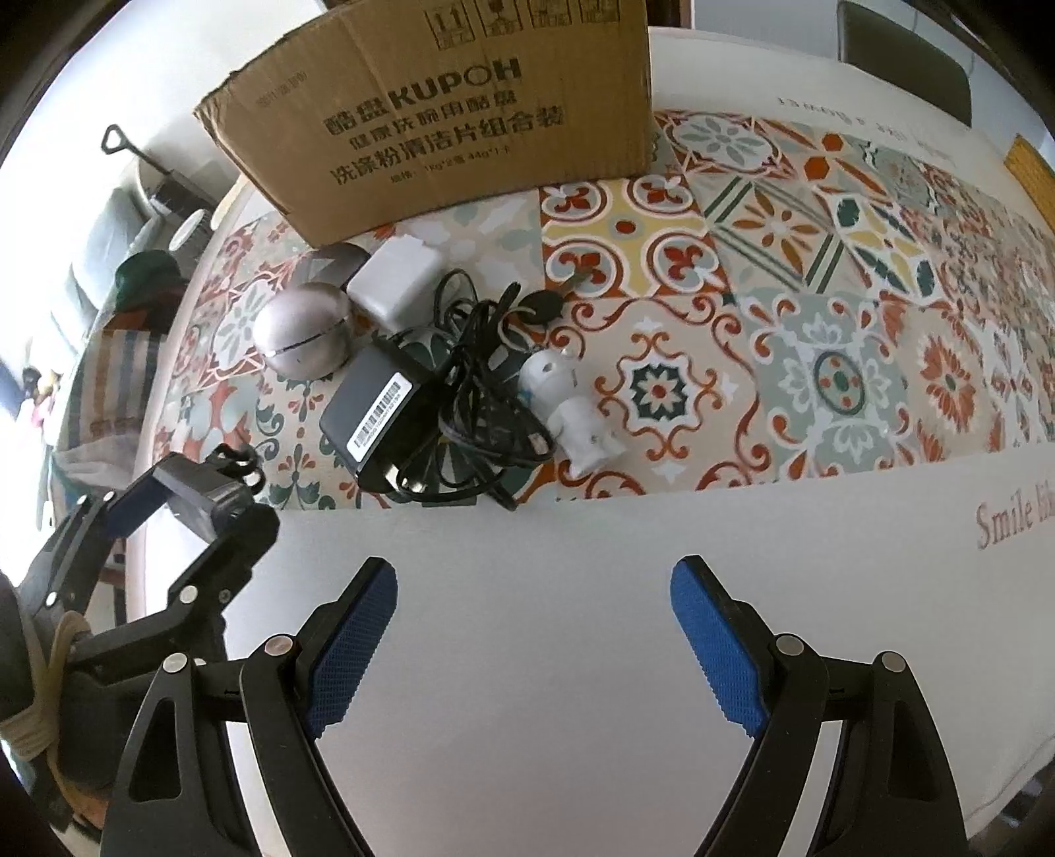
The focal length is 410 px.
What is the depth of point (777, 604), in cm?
13.0
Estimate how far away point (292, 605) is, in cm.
16.8
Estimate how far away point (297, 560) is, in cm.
17.4
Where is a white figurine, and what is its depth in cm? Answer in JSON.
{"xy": [551, 388], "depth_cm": 14.3}
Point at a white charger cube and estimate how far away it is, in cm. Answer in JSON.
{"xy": [393, 287], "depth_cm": 16.9}
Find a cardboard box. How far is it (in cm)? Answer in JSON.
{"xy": [448, 126], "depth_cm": 15.4}
